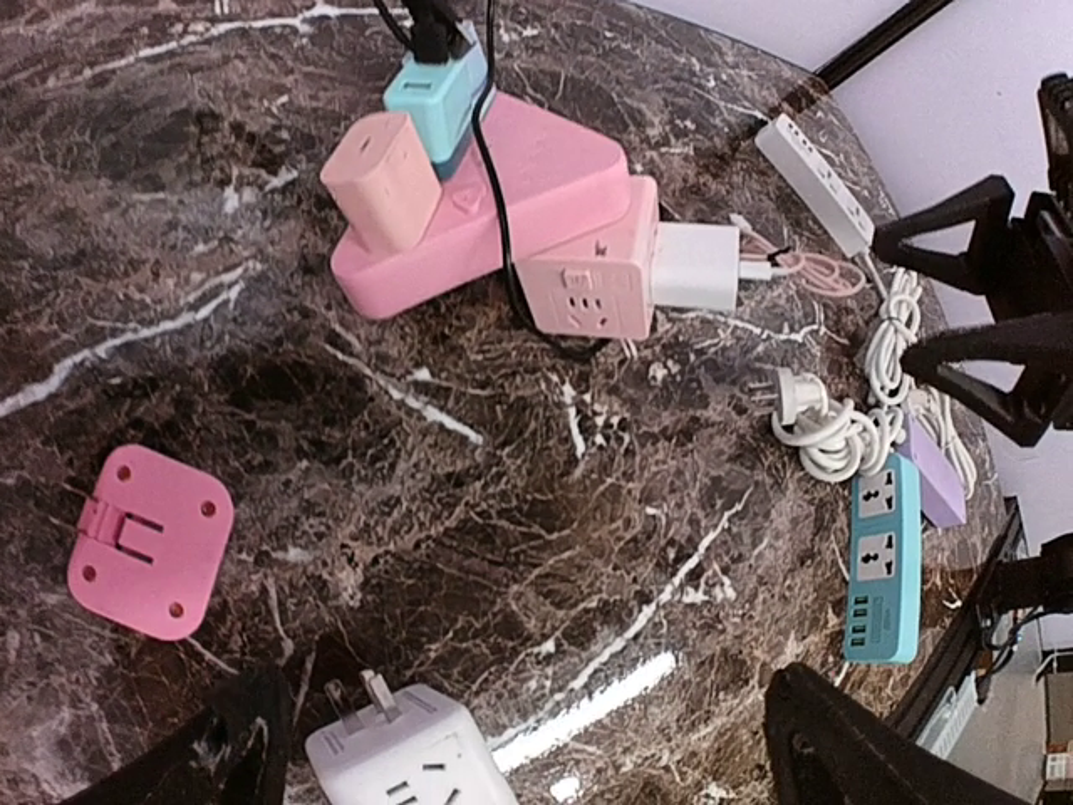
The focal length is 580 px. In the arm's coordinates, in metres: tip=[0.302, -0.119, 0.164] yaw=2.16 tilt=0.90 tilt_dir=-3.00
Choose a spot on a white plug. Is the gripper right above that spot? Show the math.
White plug: pixel (408, 750)
Spot straight below the gripper: (362, 654)
Offset right in the image ~ 0.003 m
Offset up in the image ~ -0.027 m
Image right, in the arm's axes = (cos(yaw), sin(yaw)) = (cos(2.16), sin(2.16)) = (-0.556, 0.831)
Image up, in the arm's axes = (-sin(yaw), cos(yaw)) = (-0.831, -0.556)
Move = offset right * image right + offset up * image up = 0.003 * (-0.556, 0.831) + (-0.027) * (-0.831, -0.556) = (0.021, 0.018) m
New position = tip + move = (0.302, -0.119) + (0.021, 0.018) = (0.323, -0.101) m
Length of the move = sqrt(0.021**2 + 0.018**2) = 0.028 m
Lined up (within 0.02 m)? 0.028 >= 0.02, so no
